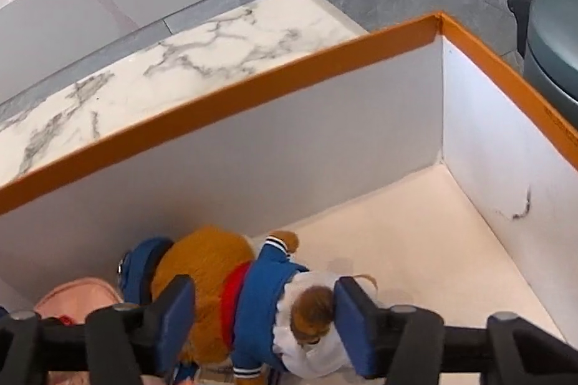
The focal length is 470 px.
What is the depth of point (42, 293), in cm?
26.4
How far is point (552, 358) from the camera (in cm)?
7.2
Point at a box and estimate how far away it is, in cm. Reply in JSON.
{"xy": [414, 164], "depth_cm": 28.5}
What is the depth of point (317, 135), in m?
0.245
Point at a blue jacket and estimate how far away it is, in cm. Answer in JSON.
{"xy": [272, 271], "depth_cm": 19.7}
